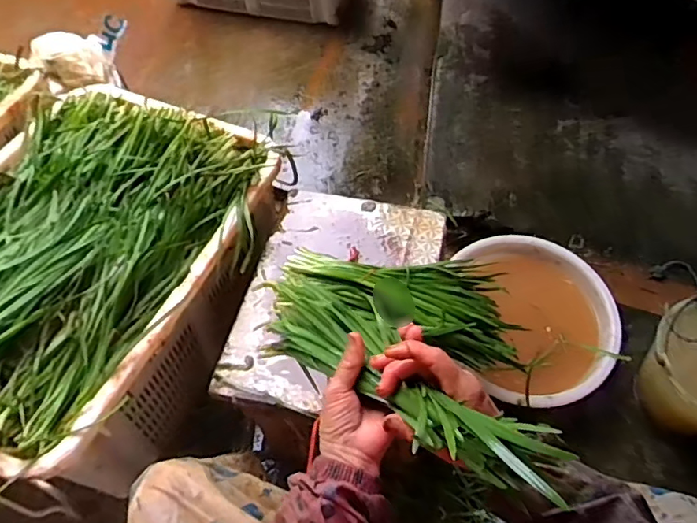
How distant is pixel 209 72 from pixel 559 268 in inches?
48.64

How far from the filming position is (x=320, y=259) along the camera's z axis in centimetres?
94.5

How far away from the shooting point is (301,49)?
5.956ft

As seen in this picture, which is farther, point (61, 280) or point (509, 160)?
point (509, 160)

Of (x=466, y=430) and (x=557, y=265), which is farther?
(x=557, y=265)

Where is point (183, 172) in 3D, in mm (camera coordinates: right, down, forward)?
(-282, -154, 956)

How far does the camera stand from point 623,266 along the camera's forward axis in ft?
4.673

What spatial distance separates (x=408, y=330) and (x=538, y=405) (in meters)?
0.579

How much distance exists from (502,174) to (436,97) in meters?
0.376

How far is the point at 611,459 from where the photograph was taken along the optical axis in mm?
1036

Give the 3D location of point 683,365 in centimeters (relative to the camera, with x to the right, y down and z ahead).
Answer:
(64.7, 20.0, 99.5)

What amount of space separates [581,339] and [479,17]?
132.6 cm

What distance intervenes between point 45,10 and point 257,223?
1296mm

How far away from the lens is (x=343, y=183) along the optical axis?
4.978 feet

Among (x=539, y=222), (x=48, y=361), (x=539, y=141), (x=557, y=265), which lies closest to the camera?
(x=48, y=361)

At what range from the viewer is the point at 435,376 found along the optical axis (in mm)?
446

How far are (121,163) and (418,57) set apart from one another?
1.184m

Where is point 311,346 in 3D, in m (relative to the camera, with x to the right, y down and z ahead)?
(-0.037, 0.087, 0.553)

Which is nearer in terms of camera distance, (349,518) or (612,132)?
(349,518)

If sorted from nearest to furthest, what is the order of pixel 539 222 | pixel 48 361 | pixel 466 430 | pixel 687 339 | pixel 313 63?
1. pixel 466 430
2. pixel 48 361
3. pixel 687 339
4. pixel 539 222
5. pixel 313 63

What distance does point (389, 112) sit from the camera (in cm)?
169.8

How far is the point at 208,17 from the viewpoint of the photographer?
1.852m

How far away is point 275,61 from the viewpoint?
5.905 feet
